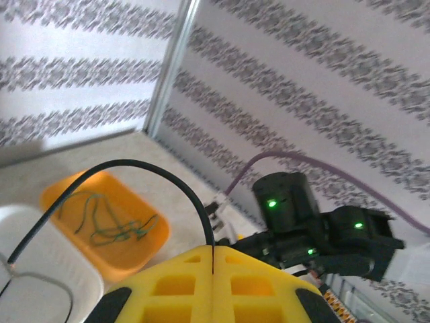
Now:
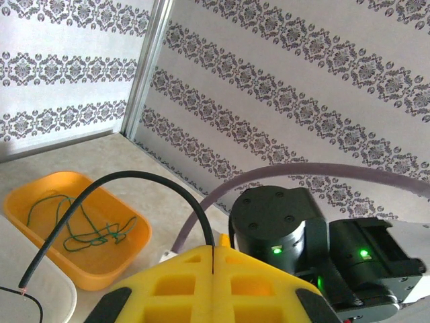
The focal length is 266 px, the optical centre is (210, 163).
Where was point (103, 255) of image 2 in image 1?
[125, 250]
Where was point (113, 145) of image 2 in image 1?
[136, 142]
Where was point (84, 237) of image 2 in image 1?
[109, 232]
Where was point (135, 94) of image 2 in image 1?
[158, 94]
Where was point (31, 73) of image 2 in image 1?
[64, 77]
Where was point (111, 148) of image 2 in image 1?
[134, 146]
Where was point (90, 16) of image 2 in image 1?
[119, 22]
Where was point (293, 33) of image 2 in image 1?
[316, 42]
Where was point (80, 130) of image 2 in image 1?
[105, 129]
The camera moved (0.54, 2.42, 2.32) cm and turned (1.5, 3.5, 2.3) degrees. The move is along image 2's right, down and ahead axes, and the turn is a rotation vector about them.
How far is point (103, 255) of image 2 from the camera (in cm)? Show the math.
In image 1: (125, 250)
Lens distortion: small
With the camera's turn undone = (125, 250) rotated by (-1.5, -3.5, -2.3) degrees = (110, 264)
Parallax in y = 264 - 255 = 9 px, too small to triangulate
Estimated depth ≈ 50.1 cm
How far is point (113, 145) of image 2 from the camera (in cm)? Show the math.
In image 1: (136, 142)
Lens distortion: small
With the camera's turn undone = (136, 142) rotated by (-1.5, -3.5, -2.3) degrees = (118, 152)
Parallax in y = 152 - 145 = 7 px, too small to triangulate
Estimated depth ≈ 80.0 cm
